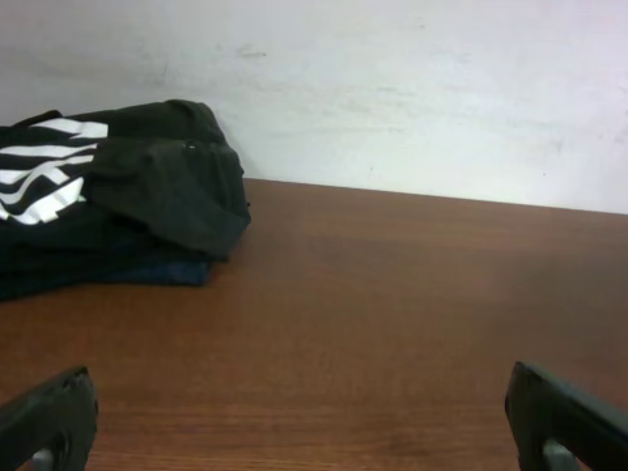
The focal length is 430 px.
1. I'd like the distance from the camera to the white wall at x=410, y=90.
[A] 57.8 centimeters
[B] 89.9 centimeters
A
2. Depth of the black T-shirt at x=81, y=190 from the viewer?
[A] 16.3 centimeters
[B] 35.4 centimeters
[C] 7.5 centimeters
B
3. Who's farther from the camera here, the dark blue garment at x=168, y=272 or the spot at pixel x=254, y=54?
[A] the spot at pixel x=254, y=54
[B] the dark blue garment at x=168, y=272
A
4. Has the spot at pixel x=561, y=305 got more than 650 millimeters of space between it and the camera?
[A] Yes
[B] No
B
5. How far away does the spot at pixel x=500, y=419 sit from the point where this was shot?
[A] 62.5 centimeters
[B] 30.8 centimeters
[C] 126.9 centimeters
B
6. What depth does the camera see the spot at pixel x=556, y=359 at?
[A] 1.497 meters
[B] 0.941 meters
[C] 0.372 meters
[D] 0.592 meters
C
